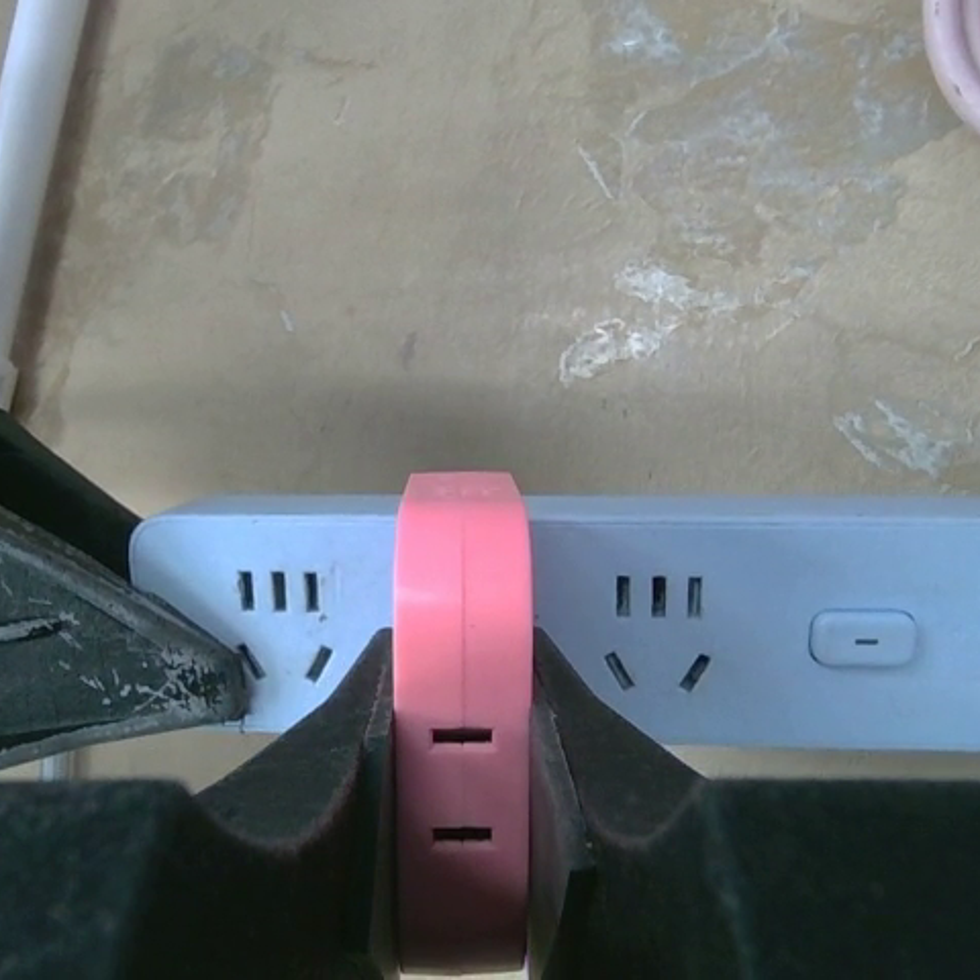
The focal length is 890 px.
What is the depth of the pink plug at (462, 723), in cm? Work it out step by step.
True span ≈ 1.6 cm
Edge pixels: (393, 723), (529, 723)
Span in the image = 529 - 393 = 136 px
Depth = focal length * true span / span in the image = 890 * 1.6 / 136 = 10.5 cm
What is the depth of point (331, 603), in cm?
16.1
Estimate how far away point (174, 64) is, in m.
0.345
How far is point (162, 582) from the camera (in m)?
0.162
